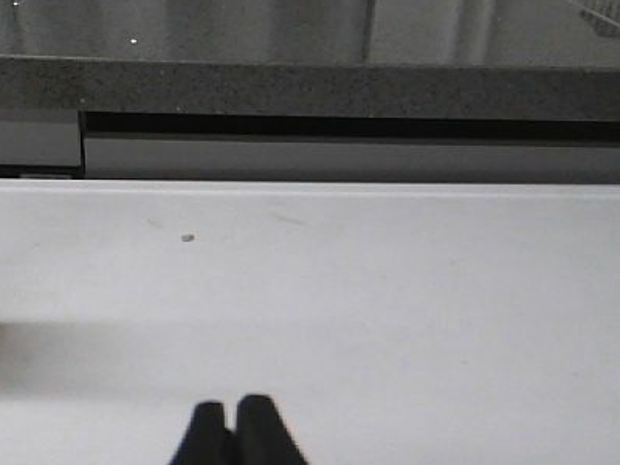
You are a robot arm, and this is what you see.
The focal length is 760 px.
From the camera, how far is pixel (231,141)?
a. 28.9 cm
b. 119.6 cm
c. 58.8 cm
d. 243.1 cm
c.

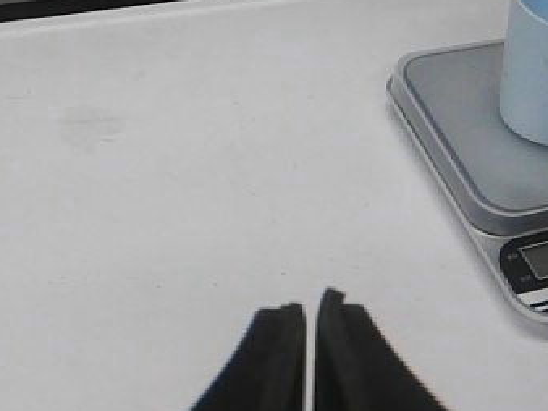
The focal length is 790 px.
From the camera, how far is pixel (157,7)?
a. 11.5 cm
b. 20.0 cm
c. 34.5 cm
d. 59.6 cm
d.

